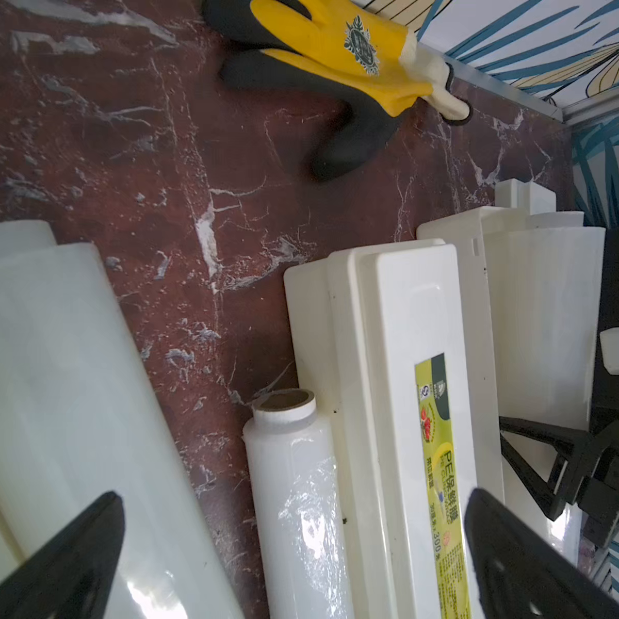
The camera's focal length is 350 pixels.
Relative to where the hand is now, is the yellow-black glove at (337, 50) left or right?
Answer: Right.
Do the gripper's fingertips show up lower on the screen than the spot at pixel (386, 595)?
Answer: No.
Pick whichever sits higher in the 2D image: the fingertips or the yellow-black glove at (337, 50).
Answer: The yellow-black glove at (337, 50).
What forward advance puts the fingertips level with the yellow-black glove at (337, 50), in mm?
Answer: Roughly 244 millimetres.
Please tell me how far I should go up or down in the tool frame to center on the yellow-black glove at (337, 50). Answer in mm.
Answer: Up 132 millimetres.
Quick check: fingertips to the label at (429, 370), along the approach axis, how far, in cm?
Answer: Roughly 10 centimetres.
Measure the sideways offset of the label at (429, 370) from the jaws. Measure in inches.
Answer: Right 3 inches.
